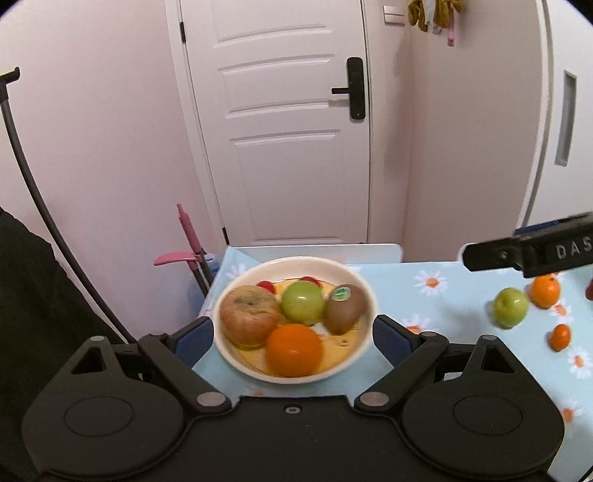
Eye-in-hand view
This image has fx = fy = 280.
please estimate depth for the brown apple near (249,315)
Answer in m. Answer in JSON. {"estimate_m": 0.285}
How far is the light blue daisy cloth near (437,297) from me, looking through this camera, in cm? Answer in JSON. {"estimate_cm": 35.7}
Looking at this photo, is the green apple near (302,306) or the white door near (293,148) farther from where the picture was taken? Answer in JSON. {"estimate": "white door"}
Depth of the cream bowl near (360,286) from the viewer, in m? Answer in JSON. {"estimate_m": 0.353}
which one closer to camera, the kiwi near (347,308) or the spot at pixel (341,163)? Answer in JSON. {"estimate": "kiwi near (347,308)"}
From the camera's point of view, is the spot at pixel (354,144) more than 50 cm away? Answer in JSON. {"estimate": true}
